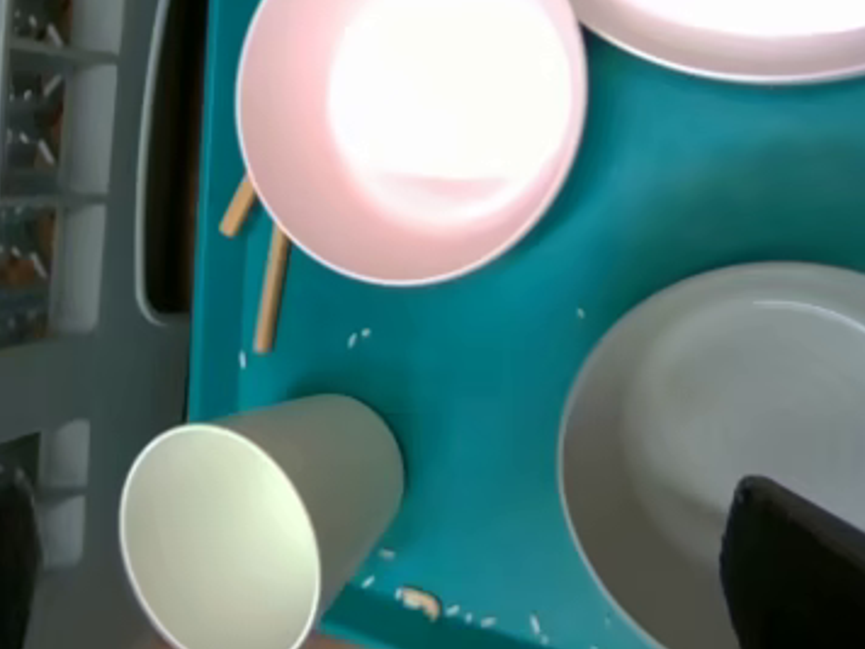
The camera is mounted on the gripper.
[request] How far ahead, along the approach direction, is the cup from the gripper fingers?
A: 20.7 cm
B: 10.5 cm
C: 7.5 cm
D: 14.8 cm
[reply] B: 10.5 cm
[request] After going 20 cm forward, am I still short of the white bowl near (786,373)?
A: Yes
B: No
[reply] B: No
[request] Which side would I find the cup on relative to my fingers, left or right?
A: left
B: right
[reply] A: left
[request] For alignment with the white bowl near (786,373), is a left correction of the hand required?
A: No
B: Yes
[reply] A: No
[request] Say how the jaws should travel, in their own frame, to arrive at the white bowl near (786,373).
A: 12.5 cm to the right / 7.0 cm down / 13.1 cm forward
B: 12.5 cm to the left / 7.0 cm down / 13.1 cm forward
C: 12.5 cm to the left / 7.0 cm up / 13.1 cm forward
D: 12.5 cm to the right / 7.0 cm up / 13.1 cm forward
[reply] A: 12.5 cm to the right / 7.0 cm down / 13.1 cm forward
